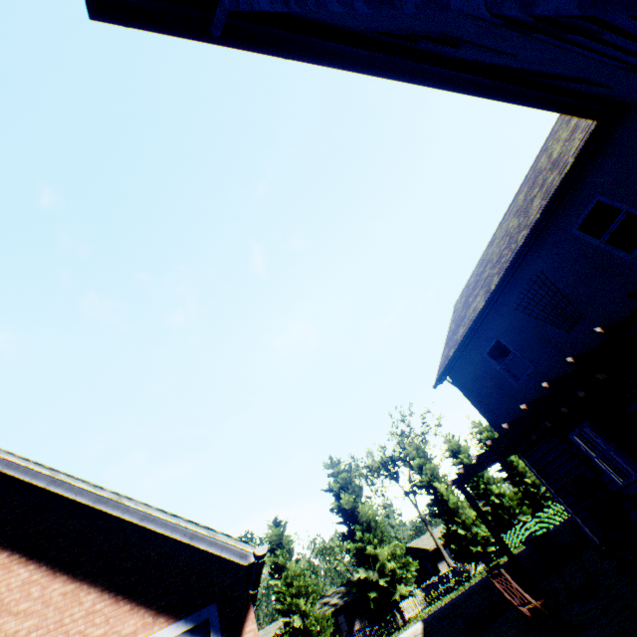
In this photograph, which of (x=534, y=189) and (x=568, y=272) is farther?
(x=534, y=189)

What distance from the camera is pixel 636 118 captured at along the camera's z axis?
24.3 ft

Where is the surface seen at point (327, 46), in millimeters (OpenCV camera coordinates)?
(131, -3759, 4398)

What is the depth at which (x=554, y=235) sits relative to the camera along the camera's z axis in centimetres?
927

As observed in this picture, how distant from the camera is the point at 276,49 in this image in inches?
164

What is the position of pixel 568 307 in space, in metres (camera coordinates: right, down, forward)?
(7.25, -0.33, 9.22)

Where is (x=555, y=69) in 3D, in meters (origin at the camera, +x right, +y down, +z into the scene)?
(2.66, -2.79, 3.56)

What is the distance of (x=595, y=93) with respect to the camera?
595 cm

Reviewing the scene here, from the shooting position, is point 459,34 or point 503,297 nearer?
point 459,34

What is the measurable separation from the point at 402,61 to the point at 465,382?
37.4ft

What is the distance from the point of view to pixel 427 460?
35.4 meters

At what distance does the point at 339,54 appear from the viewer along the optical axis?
4.49 m

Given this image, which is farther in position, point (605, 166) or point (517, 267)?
point (517, 267)

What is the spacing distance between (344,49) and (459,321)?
41.4ft

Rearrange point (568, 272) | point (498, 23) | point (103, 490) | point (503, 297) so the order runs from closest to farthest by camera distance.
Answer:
point (498, 23)
point (103, 490)
point (568, 272)
point (503, 297)

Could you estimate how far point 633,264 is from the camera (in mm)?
7816

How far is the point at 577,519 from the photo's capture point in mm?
9852

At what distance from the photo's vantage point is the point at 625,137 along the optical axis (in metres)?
7.61

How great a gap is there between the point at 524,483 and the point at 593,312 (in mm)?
37490

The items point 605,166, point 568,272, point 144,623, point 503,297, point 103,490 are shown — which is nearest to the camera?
point 144,623

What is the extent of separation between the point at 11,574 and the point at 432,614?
10.5 meters

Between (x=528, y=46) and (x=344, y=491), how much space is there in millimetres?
34509

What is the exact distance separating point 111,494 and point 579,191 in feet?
43.7
